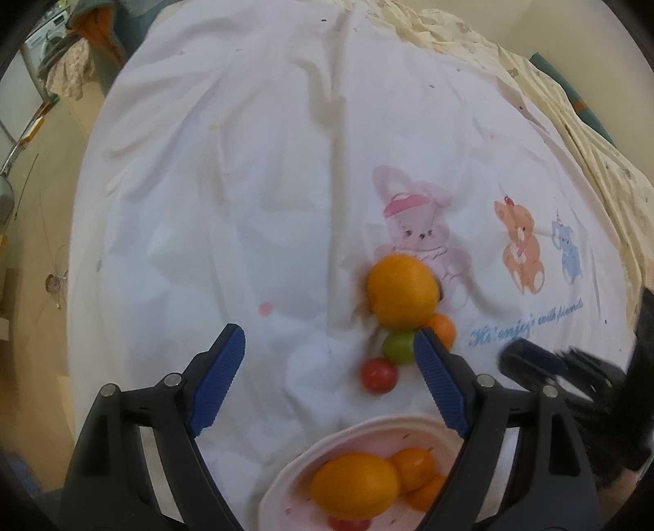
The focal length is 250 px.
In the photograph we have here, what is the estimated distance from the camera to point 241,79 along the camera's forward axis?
0.238m

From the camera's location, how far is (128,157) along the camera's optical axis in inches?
6.34

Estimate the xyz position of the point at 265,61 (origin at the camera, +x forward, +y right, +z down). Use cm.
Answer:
(25.9, -8.8, -27.9)

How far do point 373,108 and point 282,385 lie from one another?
31.5cm

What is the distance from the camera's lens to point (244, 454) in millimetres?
137

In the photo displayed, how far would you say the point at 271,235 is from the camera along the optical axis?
0.193 meters

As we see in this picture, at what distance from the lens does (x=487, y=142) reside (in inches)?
12.19

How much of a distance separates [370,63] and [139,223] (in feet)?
1.251

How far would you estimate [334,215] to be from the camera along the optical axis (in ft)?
0.693

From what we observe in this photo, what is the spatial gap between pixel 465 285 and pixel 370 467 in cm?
19.2

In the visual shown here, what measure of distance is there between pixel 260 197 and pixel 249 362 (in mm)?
129

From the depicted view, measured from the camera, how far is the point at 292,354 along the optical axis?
17.6 centimetres

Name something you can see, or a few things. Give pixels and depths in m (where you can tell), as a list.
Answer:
- cream patterned cover (572, 135)
- pink plate (360, 439): 0.155 m
- white cloth (266, 184): 0.204 m

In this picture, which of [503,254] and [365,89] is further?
[365,89]

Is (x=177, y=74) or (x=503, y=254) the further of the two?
(x=503, y=254)

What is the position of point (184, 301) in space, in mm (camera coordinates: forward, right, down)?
(156, -102, 28)

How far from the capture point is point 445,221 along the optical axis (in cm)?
24.6

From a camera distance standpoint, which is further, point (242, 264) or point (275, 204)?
point (275, 204)
